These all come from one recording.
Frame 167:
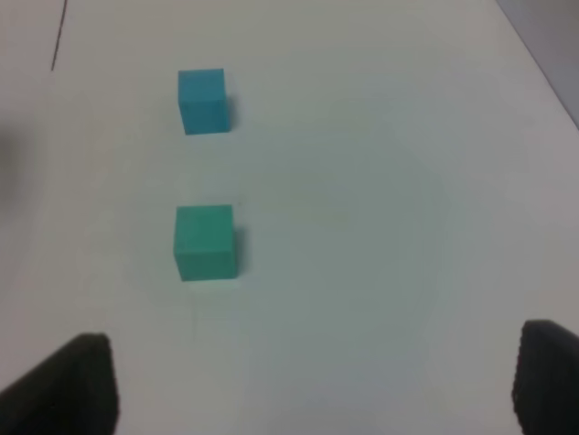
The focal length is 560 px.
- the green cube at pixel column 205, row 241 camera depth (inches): 15.1
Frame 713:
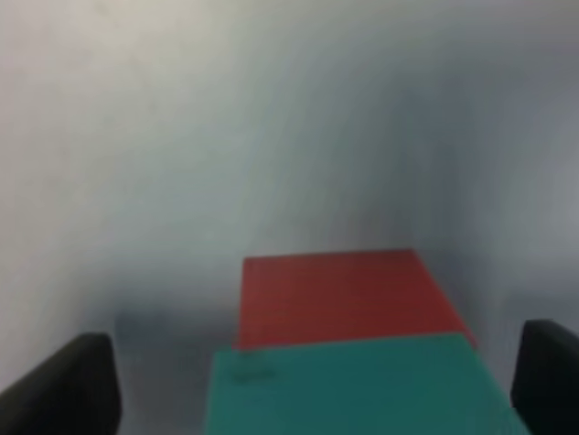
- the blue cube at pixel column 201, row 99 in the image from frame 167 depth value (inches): 18.6
